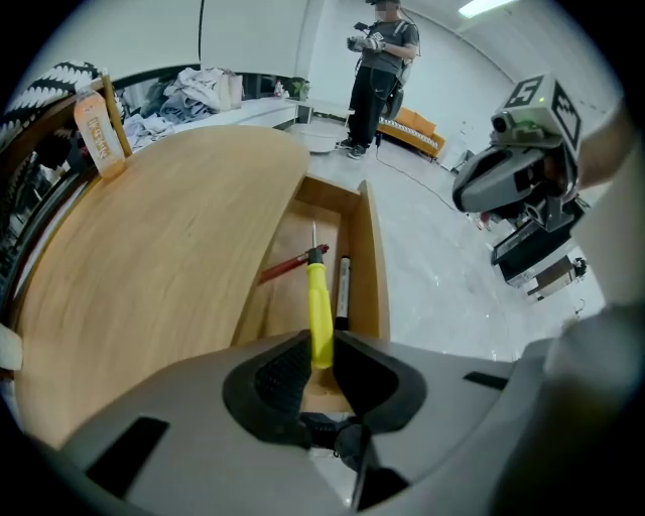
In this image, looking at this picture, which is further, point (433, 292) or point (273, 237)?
point (433, 292)

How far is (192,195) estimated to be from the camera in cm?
14.3

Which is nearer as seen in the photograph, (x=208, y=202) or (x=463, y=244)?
(x=208, y=202)

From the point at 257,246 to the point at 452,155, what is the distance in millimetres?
3948

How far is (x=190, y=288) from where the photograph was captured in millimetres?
93

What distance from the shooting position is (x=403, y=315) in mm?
619

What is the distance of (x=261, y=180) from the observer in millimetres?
176

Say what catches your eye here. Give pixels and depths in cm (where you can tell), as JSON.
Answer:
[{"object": "black marker", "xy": [343, 286], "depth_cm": 23.6}, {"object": "open wooden drawer", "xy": [370, 252], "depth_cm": 20.9}, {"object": "yellow screwdriver", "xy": [318, 301], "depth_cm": 11.5}, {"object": "person", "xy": [379, 60]}]

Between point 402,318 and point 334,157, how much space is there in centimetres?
149.4

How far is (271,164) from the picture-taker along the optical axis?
0.203 meters

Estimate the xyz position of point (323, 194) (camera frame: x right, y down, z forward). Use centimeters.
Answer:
(-0.1, -13.5, 30.9)

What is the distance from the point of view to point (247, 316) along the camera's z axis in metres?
0.184

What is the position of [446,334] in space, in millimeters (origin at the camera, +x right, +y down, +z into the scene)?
(622, 385, 599)

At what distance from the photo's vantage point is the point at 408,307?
64.6 centimetres

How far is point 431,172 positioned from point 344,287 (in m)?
2.827

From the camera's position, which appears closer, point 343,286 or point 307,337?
point 307,337

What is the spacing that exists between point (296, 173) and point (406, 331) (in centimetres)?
70.5

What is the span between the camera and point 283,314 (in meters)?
0.199
